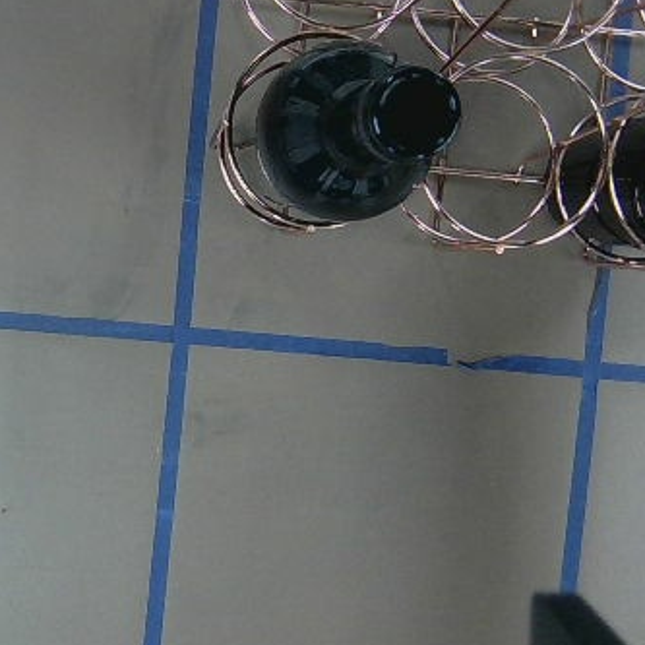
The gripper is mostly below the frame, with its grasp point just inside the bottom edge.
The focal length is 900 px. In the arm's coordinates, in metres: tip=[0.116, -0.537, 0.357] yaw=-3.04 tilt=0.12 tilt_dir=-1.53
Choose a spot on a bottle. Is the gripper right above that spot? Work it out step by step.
Bottle: at (355, 122)
Spot straight below the gripper: (204, 401)
Offset right in the picture ≈ 0.043 m
Offset up in the picture ≈ 0.111 m
Picture right, in the arm's axes = (cos(yaw), sin(yaw)) = (cos(-3.04), sin(-3.04)) = (-0.995, -0.101)
Picture up, in the arm's axes = (-sin(yaw), cos(yaw)) = (0.101, -0.995)
Move = offset right · picture right + offset up · picture up = 0.043 · (-0.995, -0.101) + 0.111 · (0.101, -0.995) = (-0.032, -0.115) m
New position = tip + move = (0.116, -0.537) + (-0.032, -0.115) = (0.084, -0.652) m
Distance to move = √((-0.032)² + (-0.115)²) = 0.119 m
Lined up (within 0.02 m)? 0.119 ≥ 0.02, so no
